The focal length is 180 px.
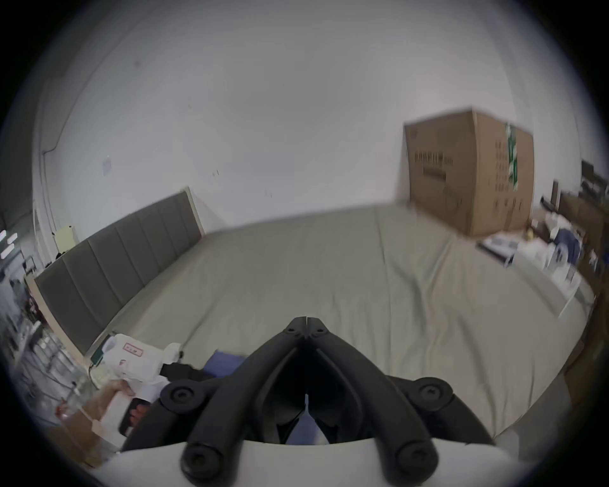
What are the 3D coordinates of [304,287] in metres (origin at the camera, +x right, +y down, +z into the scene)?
(0.002, 0.123, 0.498)

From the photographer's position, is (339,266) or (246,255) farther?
(246,255)

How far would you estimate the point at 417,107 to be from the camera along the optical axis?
30.54 inches

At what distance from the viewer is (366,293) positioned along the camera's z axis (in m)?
0.43

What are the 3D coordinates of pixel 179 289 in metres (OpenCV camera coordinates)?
(-0.501, 0.185, 0.599)

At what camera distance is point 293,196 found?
1116mm

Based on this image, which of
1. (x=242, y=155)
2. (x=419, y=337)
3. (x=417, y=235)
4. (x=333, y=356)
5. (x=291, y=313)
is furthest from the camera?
(x=242, y=155)

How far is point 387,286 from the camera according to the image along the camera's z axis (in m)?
0.43

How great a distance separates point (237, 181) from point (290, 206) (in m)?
0.39

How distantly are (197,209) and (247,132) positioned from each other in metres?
0.66

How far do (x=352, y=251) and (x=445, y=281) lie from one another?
1.078 feet

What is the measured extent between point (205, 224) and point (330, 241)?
1000 mm

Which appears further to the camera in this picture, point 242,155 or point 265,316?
point 242,155

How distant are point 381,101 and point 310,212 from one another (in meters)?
0.86

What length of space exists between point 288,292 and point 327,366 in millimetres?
440

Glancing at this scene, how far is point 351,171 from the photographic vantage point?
1022 mm

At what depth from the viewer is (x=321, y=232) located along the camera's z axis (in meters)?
0.83

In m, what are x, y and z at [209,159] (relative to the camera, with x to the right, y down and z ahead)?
(-0.637, -0.571, 1.023)

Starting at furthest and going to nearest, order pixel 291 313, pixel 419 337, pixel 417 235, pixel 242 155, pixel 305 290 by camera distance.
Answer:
1. pixel 242 155
2. pixel 417 235
3. pixel 305 290
4. pixel 291 313
5. pixel 419 337

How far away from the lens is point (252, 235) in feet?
3.22

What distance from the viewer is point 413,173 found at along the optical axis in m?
0.92

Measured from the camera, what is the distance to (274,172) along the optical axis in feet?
3.47

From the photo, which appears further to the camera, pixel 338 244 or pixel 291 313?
pixel 338 244
